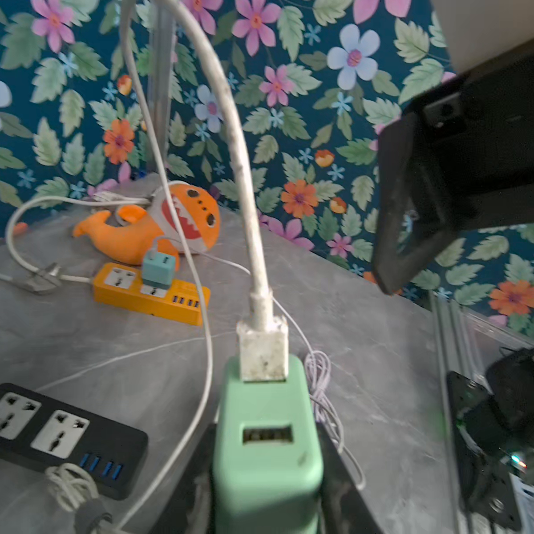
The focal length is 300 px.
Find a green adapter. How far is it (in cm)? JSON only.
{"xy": [268, 430], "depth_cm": 7.4}
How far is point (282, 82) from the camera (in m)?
0.594
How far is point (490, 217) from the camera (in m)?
0.145
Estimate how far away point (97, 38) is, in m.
0.488
